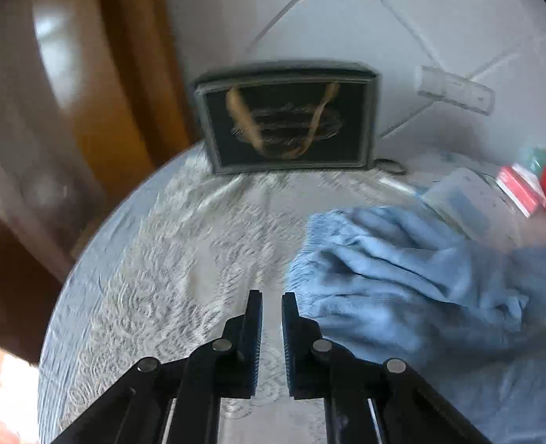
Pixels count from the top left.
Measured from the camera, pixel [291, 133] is 14 in away.
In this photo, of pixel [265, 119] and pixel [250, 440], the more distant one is pixel [265, 119].
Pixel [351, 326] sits 9 in from the camera.
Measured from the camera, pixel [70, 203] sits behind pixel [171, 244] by 18 in.
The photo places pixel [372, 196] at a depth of 15 in.
